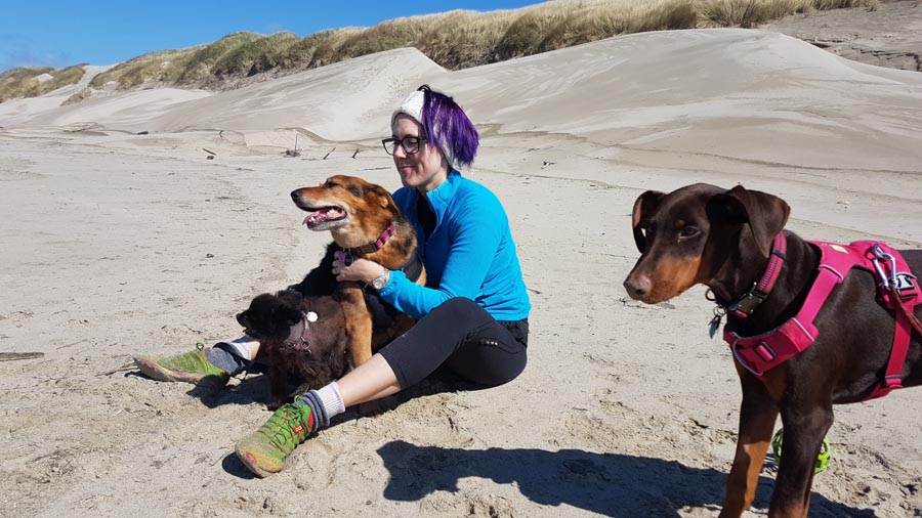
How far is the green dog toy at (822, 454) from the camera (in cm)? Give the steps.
Edges: (771, 446), (831, 457)
Real span ~ 26.6 cm
Apparent span = sqrt((831 - 771)**2 + (457 - 446)**2) = 61 px
Focal length ~ 640 px
Distance = focal length * real span / apparent span = 640 * 26.6 / 61 = 279.1 cm
